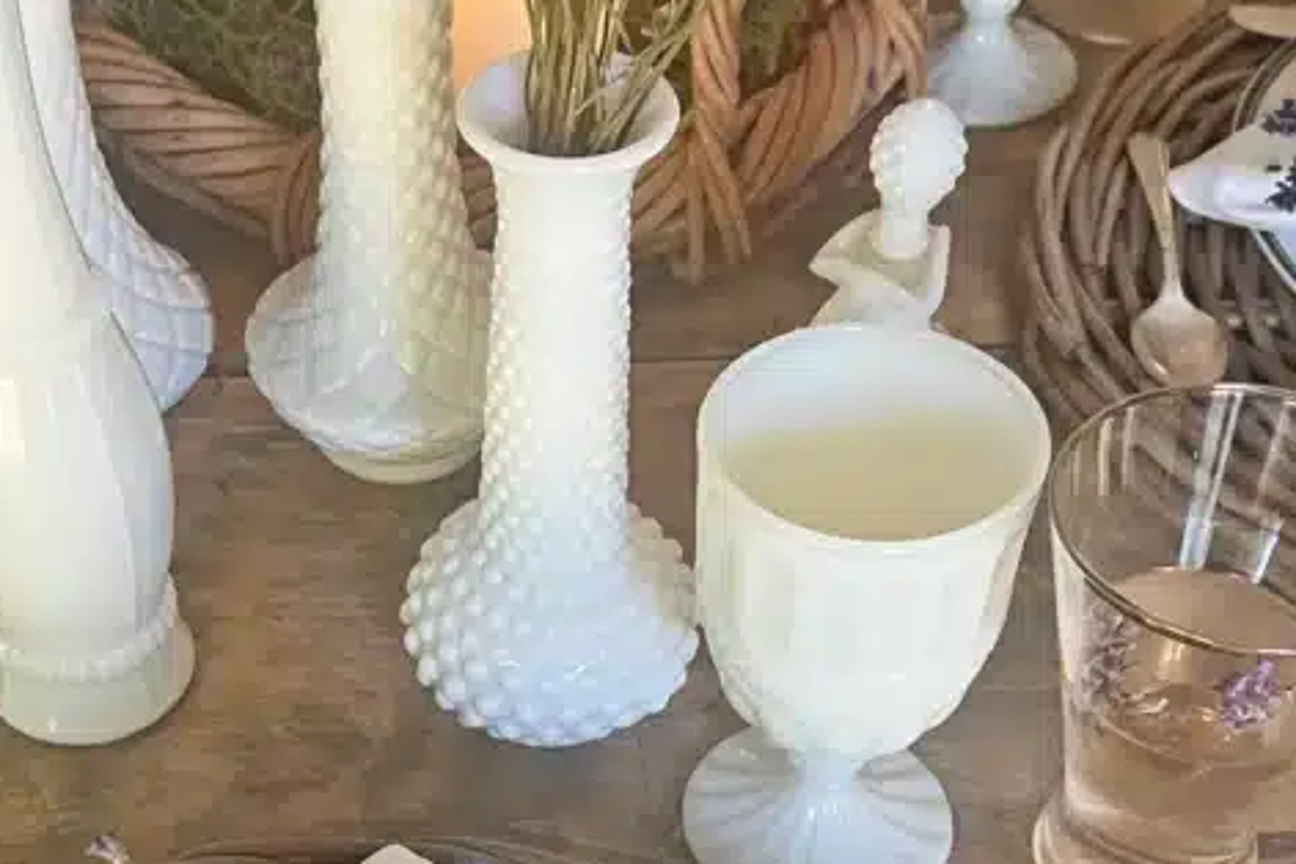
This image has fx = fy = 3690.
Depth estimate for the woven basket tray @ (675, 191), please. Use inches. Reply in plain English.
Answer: Estimated at 41.5 inches.
